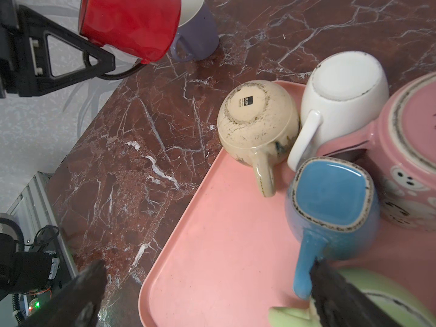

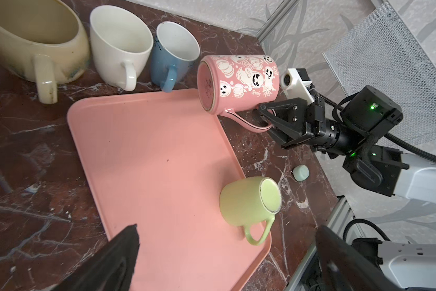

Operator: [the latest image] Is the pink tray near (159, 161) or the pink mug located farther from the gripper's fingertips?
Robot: the pink tray
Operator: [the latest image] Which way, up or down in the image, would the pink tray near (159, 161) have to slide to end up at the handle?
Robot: up
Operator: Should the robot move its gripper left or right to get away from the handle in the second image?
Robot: right
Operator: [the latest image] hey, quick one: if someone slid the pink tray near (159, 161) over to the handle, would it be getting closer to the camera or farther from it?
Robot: closer
